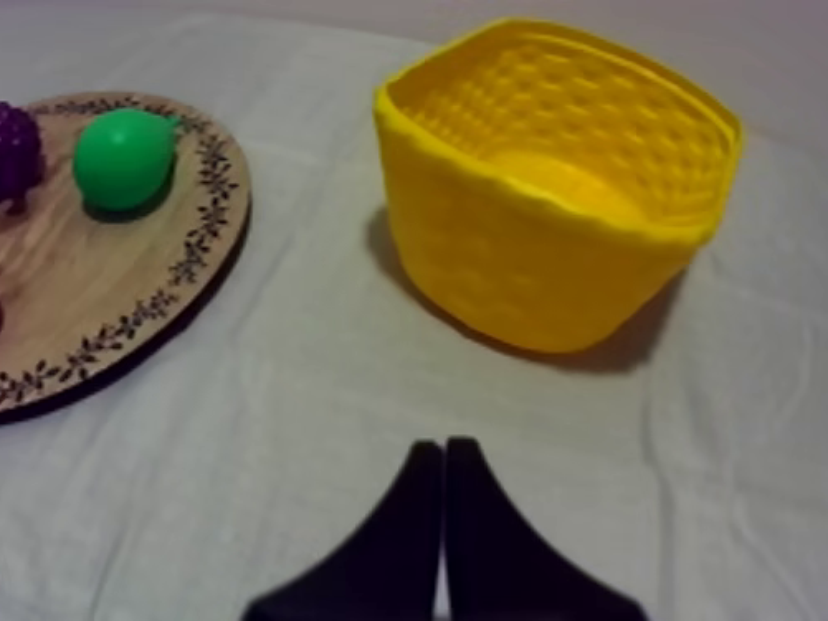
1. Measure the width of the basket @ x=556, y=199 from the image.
16.1 centimeters
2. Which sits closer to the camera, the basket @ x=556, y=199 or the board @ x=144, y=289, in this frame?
the basket
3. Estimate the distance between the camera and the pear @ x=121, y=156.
32.7 centimeters
